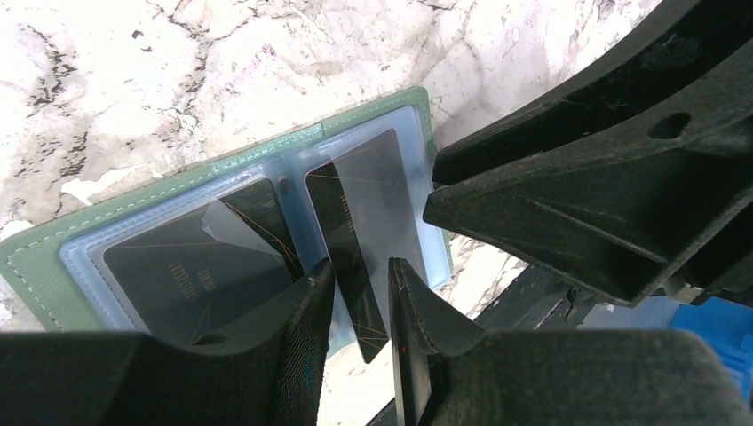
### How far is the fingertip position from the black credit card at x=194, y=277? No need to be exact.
6 cm.

